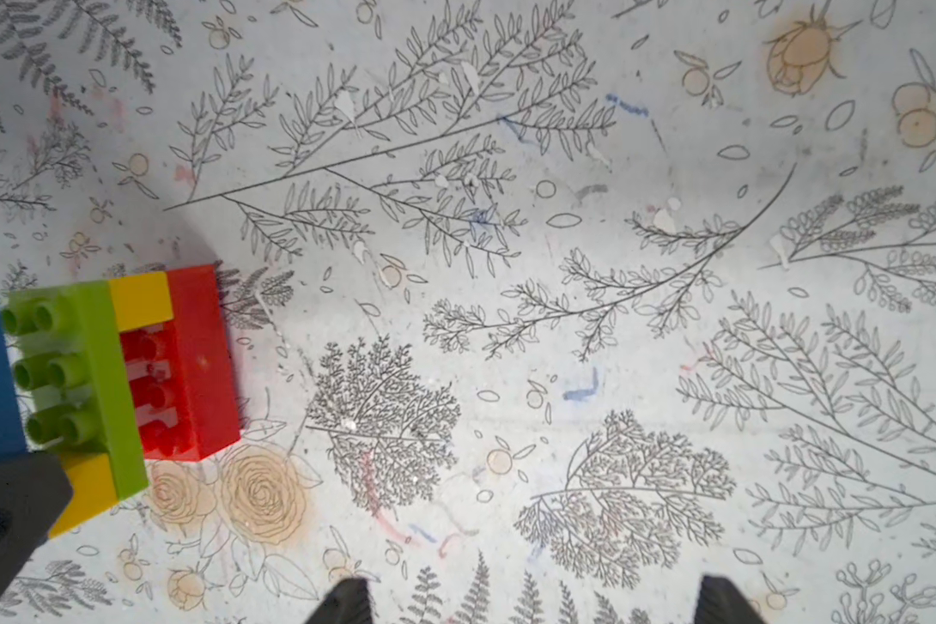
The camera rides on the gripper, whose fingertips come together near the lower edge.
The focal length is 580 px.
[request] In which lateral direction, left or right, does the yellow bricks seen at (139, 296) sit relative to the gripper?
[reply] left
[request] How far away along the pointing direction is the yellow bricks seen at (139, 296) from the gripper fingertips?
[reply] 4.0 inches
